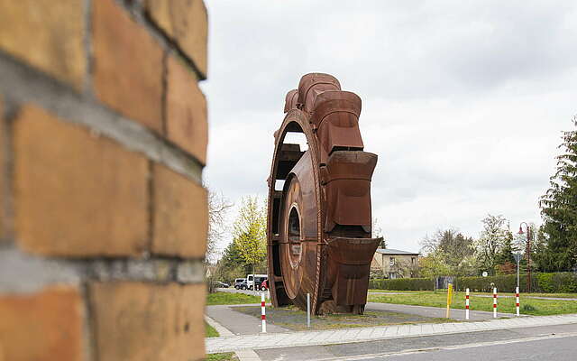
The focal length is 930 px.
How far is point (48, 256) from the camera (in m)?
0.56
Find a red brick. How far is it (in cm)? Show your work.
Pixel: (77, 190)
Opposite edges: (16, 120), (137, 254)
Apparent span = √((137 - 16)² + (254 - 120)²) = 181 px
Physical span ≈ 10.8 cm
Depth = focal length × physical span / apparent span = 930 × 10.8 / 181 = 55.5 cm
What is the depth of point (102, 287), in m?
0.56
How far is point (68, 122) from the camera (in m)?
0.56
